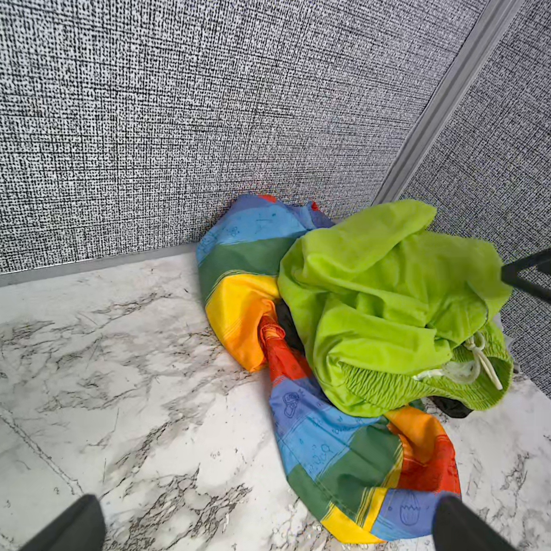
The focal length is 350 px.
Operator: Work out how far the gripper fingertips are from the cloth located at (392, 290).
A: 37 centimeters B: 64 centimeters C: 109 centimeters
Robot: A: 37 centimeters
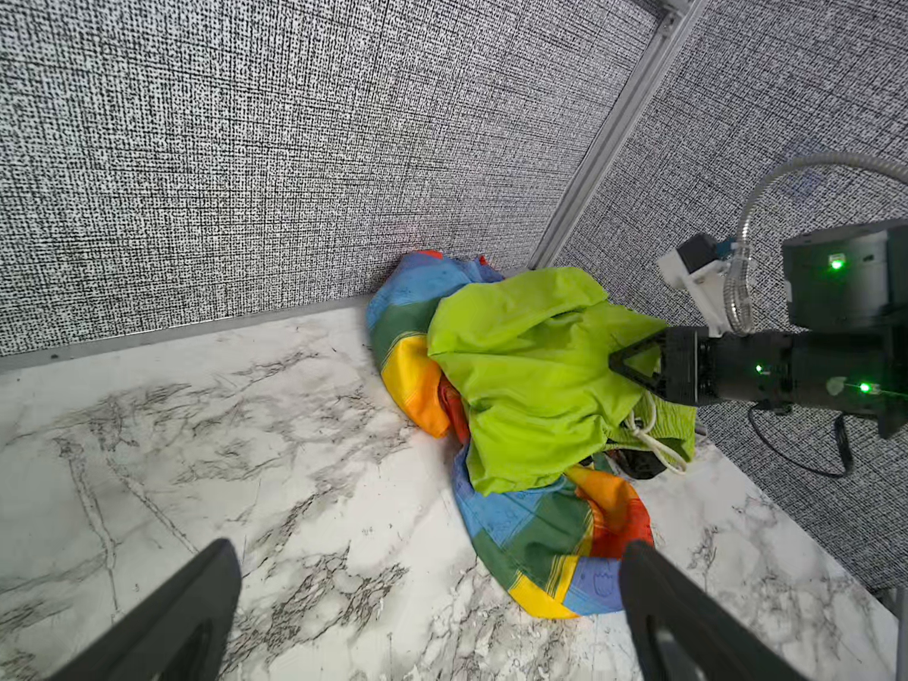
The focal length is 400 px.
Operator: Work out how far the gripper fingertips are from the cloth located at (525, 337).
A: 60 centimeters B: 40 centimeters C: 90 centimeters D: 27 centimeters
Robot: B: 40 centimeters
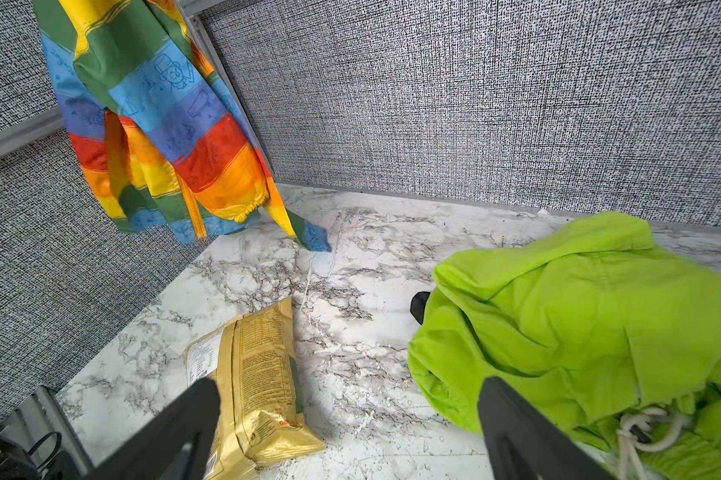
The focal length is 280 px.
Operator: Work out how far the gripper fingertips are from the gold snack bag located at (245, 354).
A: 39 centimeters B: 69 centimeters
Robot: A: 39 centimeters
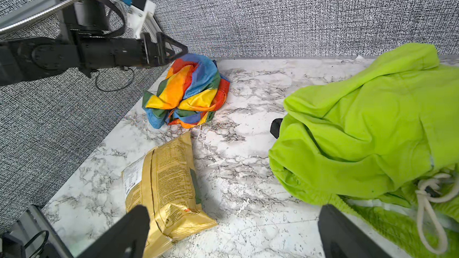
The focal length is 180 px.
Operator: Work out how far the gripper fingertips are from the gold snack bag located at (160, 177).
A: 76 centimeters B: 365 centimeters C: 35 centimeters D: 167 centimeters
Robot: C: 35 centimeters
